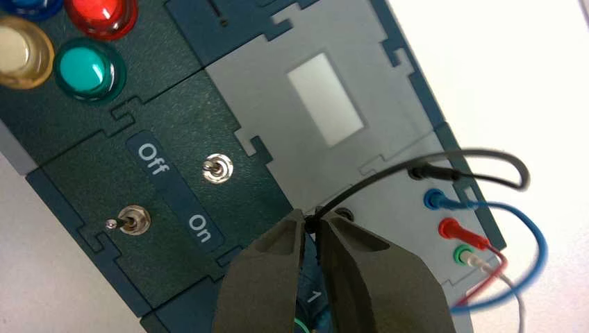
**Based on this photo, what's the distance between the spot at pixel (531, 183) and the round buttons at (90, 69)?**
Approximately 274 millimeters

**whether the spot at pixel (531, 183) is farther from the viewer than the spot at pixel (128, 112)
Answer yes or no.**
Yes

**how far away is the round buttons at (90, 69) from the camera in this shot**
Approximately 142 millimeters

**I want to know how far the spot at pixel (274, 223) is from the camera.**
Approximately 175 millimeters

**Where along the depth axis is the spot at pixel (117, 46), counting from the camera?**
Approximately 151 millimeters

